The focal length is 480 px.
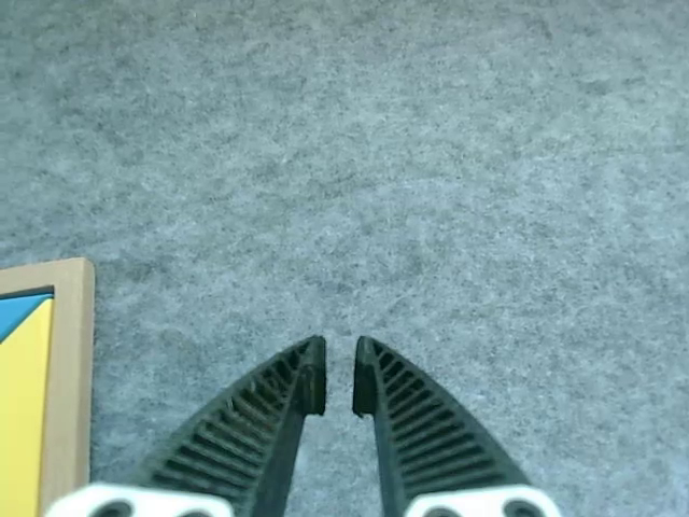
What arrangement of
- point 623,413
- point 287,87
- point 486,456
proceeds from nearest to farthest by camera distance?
point 486,456 → point 623,413 → point 287,87

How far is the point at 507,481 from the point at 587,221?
0.140 meters

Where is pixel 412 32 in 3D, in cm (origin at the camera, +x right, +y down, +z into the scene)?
(2.8, -11.1, 23.9)

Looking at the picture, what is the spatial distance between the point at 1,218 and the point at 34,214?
13mm

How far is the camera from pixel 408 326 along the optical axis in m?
0.172

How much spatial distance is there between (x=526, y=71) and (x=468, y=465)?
200 mm

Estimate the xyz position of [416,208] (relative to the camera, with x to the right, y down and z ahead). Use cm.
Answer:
(2.4, -2.0, 19.4)

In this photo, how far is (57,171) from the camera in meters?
0.197

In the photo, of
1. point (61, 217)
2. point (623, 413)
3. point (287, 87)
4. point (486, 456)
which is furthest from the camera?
point (287, 87)

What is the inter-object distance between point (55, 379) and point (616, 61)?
0.877 ft

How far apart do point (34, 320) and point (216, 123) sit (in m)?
0.104

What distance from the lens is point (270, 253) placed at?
184mm

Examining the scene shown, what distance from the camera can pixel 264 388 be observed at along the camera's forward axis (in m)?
0.104

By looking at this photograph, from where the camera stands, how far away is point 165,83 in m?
0.219

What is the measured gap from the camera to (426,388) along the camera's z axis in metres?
0.103

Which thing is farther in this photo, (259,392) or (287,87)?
(287,87)

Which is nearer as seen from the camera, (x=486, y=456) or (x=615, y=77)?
(x=486, y=456)

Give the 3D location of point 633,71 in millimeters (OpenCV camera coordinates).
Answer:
(131, -88, 230)

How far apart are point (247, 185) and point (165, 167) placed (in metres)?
0.035

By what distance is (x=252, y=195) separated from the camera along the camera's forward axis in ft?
0.641

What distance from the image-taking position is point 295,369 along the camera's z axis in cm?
11.5

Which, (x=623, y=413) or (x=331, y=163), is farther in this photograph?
(x=331, y=163)

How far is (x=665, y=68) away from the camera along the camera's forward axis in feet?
0.758
